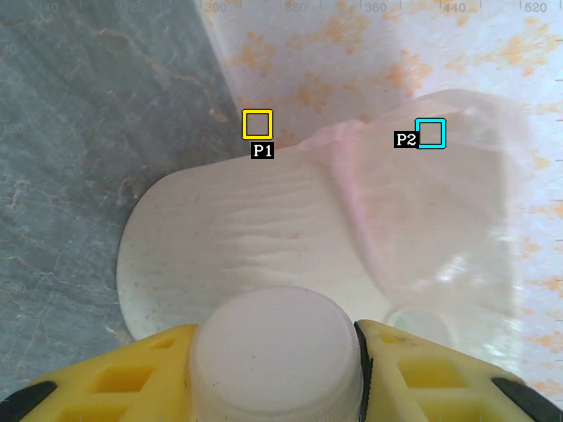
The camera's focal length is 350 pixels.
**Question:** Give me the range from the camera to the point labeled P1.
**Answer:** ~52.8 cm

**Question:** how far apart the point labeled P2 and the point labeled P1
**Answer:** ~36.7 cm

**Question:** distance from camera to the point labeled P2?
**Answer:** ~19.1 cm

